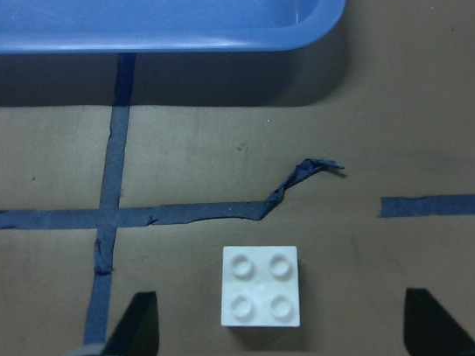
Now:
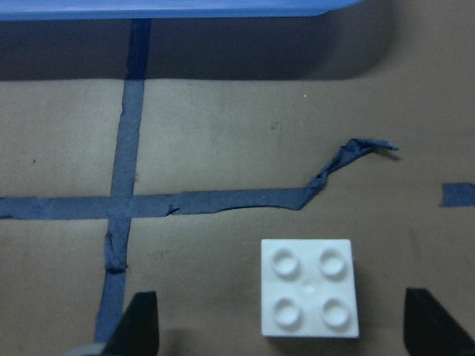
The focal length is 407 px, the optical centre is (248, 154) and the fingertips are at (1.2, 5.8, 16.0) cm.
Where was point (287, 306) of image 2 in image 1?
[243, 302]
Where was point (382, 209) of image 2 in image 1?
[329, 219]
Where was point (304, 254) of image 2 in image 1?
[258, 259]
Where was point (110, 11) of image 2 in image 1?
[99, 49]
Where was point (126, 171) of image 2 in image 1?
[112, 187]
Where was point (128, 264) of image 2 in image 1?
[113, 267]
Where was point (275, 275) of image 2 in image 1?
[233, 276]
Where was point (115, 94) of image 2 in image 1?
[104, 119]
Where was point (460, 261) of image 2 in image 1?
[392, 264]
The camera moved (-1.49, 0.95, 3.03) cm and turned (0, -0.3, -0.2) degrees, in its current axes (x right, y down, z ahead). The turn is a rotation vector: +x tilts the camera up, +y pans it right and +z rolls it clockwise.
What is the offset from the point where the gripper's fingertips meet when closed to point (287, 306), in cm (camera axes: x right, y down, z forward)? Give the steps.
Match in image 1: (243, 302)
Lens distortion: small
With the camera's turn undone = (243, 302) rotated by (0, 0.3, 0.2) degrees = (245, 302)
Disparity in x = 245 - 287 = -42 px
Pixels from centre = 245 - 248 = -3 px
Depth = (focal length * move right - pixels from centre * move ahead) / disparity = (407 * (-1.49) - (-3) * 3.03) / (-42) = (-606.43 - (-9.09)) / (-42) = -597.34 / (-42) = 14.2 cm
Right of the camera = (x - centre x) * depth / focal length = (287 - 248) * 14.2 / 407 = 1.4 cm
Down from the camera = (y - centre y) * depth / focal length = (306 - 154) * 14.2 / 407 = 5.3 cm
Offset = (right, down, depth) - fingertips = (1.4, 5.3, 14.2) - (1.2, 5.8, 16.0) = (0.2, -0.5, -1.8) cm
Would closing now pinch that exact spot? yes
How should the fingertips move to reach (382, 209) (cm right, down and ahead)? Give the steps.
Match in image 1: (329, 219)
Lens distortion: small
With the camera's turn undone = (329, 219) rotated by (0, 0.3, 0.2) degrees = (331, 219)
Disparity in x = 331 - 382 = -51 px
Pixels from centre = 331 - 248 = 83 px
Depth = (focal length * move right - pixels from centre * move ahead) / disparity = (407 * (-1.49) - 83 * 3.03) / (-51) = (-606.43 - 251.49) / (-51) = -857.92 / (-51) = 16.8 cm
Right of the camera = (x - centre x) * depth / focal length = (382 - 248) * 16.8 / 407 = 5.5 cm
Down from the camera = (y - centre y) * depth / focal length = (209 - 154) * 16.8 / 407 = 2.3 cm
Offset = (right, down, depth) - fingertips = (5.5, 2.3, 16.8) - (1.2, 5.8, 16.0) = (4.3, -3.5, 0.8) cm
Would closing now pinch that exact spot? no
